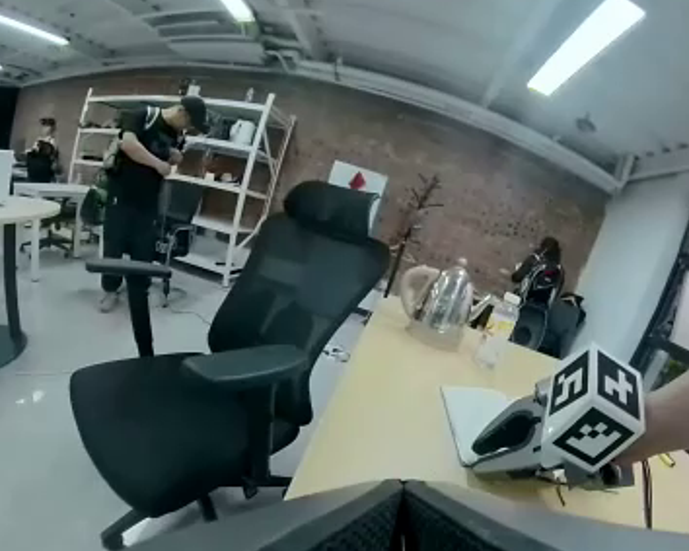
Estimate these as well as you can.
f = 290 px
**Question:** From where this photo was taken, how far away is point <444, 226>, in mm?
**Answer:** 3250 mm

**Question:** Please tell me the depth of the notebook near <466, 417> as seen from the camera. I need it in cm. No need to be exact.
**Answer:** 39 cm

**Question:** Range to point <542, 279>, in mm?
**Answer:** 2256 mm

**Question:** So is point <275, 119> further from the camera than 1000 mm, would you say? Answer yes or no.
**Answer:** Yes

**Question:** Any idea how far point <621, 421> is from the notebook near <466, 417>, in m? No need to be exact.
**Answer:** 0.27 m

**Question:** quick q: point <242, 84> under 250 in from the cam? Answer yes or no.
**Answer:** Yes

